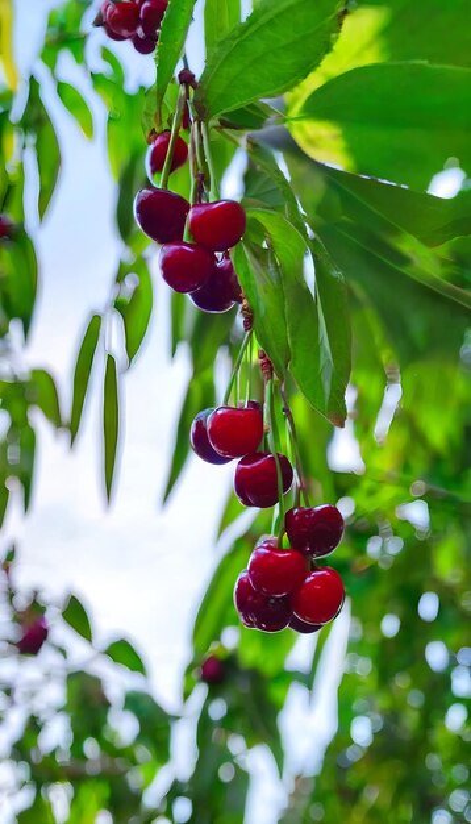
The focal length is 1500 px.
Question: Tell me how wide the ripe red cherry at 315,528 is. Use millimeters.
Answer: 23 mm

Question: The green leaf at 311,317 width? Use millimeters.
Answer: 34 mm

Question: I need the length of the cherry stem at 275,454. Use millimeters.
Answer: 65 mm

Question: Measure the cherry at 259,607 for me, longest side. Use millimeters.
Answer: 25 mm

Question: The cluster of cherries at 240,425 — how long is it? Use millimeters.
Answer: 201 mm

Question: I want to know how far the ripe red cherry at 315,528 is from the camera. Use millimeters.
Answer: 588 mm

